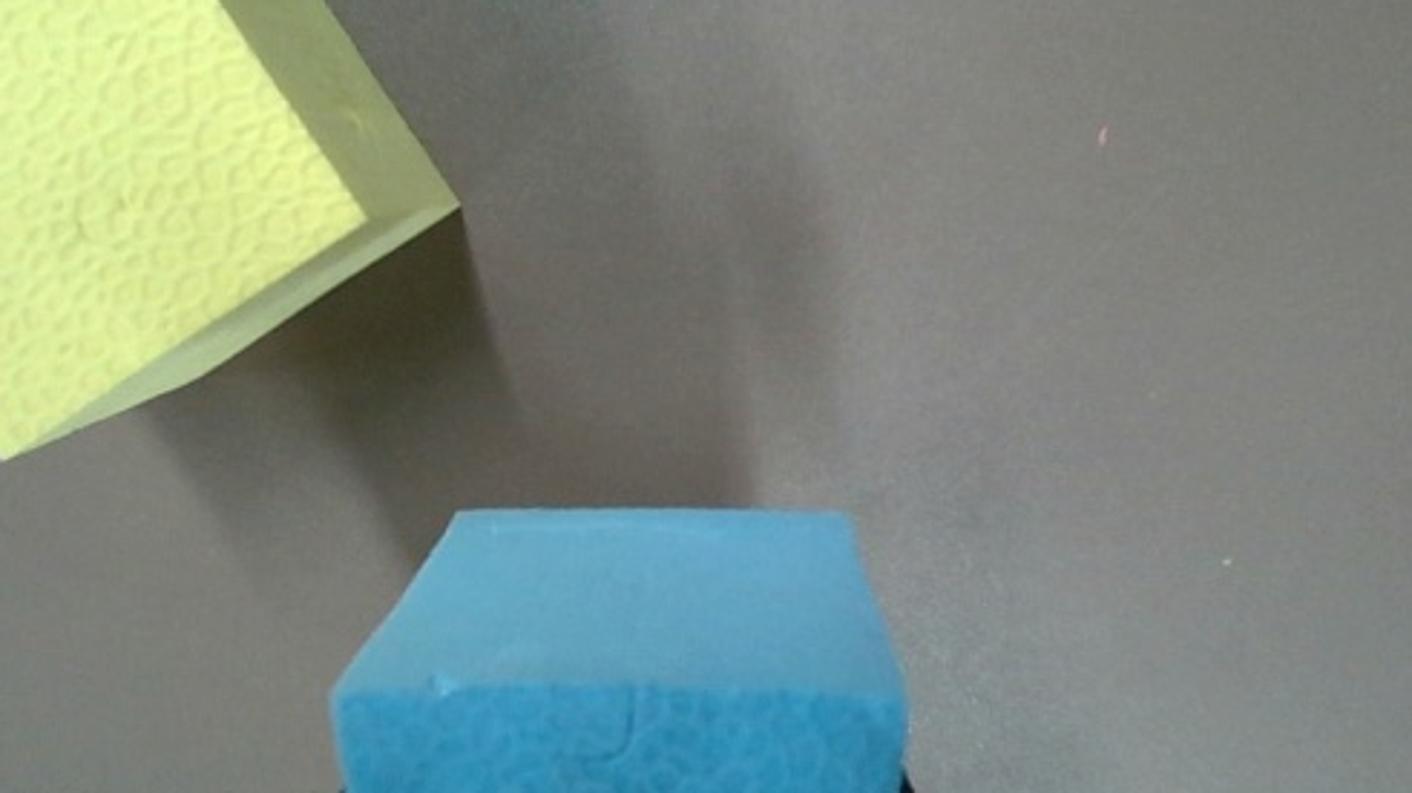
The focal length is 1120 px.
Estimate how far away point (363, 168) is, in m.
0.159
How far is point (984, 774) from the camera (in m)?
0.229
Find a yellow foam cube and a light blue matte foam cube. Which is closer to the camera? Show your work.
Yellow foam cube: pixel (93, 139), depth ≈ 14.2 cm
Light blue matte foam cube: pixel (619, 725), depth ≈ 11.3 cm
Comparison: 11.3 < 14.2
Closer to the camera: light blue matte foam cube
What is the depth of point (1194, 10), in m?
0.204
